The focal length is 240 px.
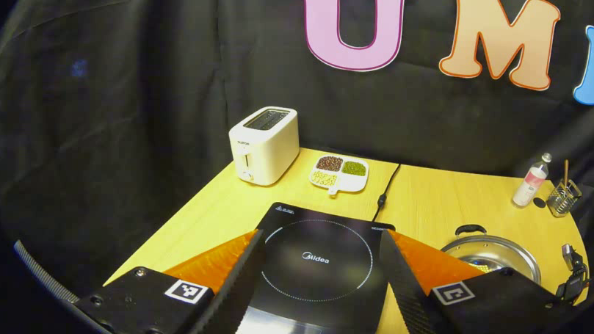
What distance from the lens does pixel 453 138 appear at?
538 millimetres

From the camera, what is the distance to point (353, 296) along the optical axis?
306mm

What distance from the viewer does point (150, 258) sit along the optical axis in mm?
402

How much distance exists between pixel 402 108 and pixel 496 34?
348 mm

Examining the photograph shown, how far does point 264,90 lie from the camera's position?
28.33 inches

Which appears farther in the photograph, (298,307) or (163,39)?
(163,39)

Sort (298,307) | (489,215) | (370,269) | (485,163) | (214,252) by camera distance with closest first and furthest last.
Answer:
(214,252), (298,307), (370,269), (489,215), (485,163)

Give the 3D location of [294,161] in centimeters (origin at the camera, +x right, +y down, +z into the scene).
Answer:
(-0.9, -1.7, 71.4)

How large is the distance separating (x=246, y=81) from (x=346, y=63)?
0.343 metres

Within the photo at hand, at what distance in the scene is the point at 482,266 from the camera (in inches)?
12.01

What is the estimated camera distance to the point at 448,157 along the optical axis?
580 mm

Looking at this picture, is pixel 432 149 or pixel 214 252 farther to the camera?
pixel 432 149

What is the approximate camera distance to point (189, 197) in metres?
0.848

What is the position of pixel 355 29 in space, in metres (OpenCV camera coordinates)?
(0.138, -0.386, 0.478)

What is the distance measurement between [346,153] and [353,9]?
0.483 m

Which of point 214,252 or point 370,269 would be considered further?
point 370,269

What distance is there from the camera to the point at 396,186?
0.582 metres

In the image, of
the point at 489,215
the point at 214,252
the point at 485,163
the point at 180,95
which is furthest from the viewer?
the point at 180,95

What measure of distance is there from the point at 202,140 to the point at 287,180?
0.376 meters

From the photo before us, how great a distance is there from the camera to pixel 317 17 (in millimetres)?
497

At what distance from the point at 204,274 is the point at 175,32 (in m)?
0.777

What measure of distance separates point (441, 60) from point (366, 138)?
0.335 meters

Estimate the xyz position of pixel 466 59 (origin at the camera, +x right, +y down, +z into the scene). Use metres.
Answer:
(0.396, -0.273, 0.388)
